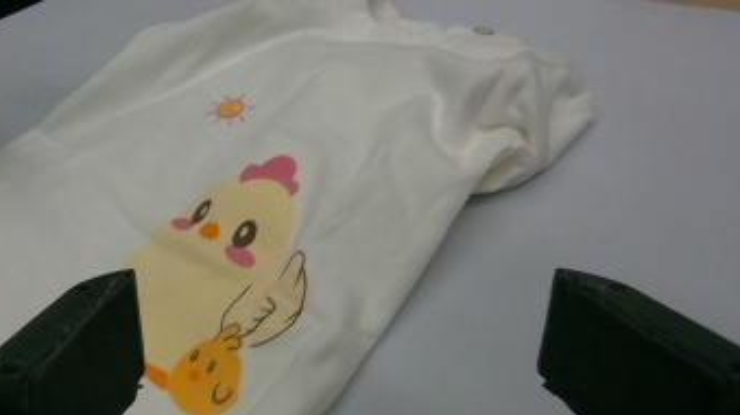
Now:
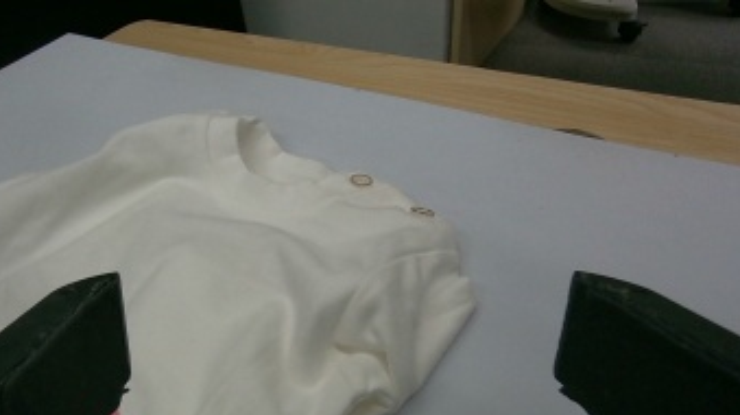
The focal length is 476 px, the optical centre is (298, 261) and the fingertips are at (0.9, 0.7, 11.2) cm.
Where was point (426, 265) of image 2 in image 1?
[554, 77]
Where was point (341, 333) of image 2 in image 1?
[487, 109]
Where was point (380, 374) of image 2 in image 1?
[521, 140]
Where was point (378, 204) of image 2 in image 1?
[502, 43]
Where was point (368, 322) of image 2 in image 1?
[513, 98]
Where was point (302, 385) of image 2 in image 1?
[452, 148]
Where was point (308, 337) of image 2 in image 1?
[459, 113]
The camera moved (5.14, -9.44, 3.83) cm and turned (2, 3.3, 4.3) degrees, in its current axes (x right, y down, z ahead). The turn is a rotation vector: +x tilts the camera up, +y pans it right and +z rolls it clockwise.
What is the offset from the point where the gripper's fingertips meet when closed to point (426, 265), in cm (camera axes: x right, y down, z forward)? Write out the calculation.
Same point in image 1: (554, 77)
Lens distortion: small
Corrected for the turn = (554, 77) rotated by (-2, -3.3, -4.3) degrees = (504, 84)
Parallax in y = 84 − 265 = -181 px
Pixels from centre = 84 − 261 = -177 px
Depth = (focal length × move down − pixels from centre × move ahead) / parallax = (476 × (-9.44) − (-177) × 3.83) / (-181) = (-4493.44 − (-677.91)) / (-181) = -3815.53 / (-181) = 21.1 cm
Right of the camera = (x − centre x) × depth / focal length = (426 − 298) × 21.1 / 476 = 5.7 cm
Down from the camera = (y − centre y) × depth / focal length = (265 − 261) × 21.1 / 476 = 0.2 cm
Offset = (right, down, depth) − fingertips = (5.7, 0.2, 21.1) − (0.9, 0.7, 11.2) = (4.8, -0.5, 9.9) cm
If I closed now, would that point be between the fingertips? no
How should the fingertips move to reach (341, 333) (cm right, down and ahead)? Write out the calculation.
Same point in image 1: (487, 109)
Lens distortion: small
Corrected for the turn = (487, 109) rotated by (-2, -3.3, -4.3) degrees = (443, 118)
Parallax in y = 118 − 333 = -215 px
Pixels from centre = 118 − 261 = -143 px
Depth = (focal length × move down − pixels from centre × move ahead) / parallax = (476 × (-9.44) − (-143) × 3.83) / (-215) = (-4493.44 − (-547.69)) / (-215) = -3945.75 / (-215) = 18.4 cm
Right of the camera = (x − centre x) × depth / focal length = (341 − 298) × 18.4 / 476 = 1.7 cm
Down from the camera = (y − centre y) × depth / focal length = (333 − 261) × 18.4 / 476 = 2.8 cm
Offset = (right, down, depth) − fingertips = (1.7, 2.8, 18.4) − (0.9, 0.7, 11.2) = (0.8, 2.1, 7.2) cm
If I closed now, would that point be between the fingertips? no
